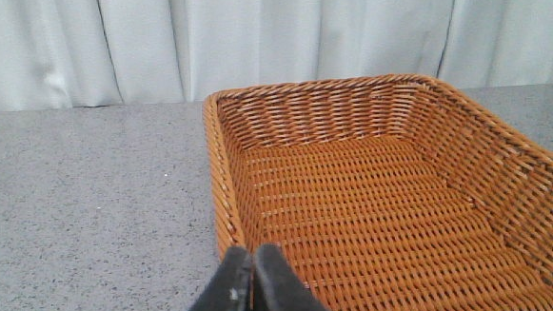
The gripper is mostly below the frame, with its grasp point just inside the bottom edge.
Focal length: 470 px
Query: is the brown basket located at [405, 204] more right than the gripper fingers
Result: yep
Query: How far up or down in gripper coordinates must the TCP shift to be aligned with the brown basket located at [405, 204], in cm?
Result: 8.8cm down
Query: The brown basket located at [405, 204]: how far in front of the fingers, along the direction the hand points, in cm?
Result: approximately 24.6cm
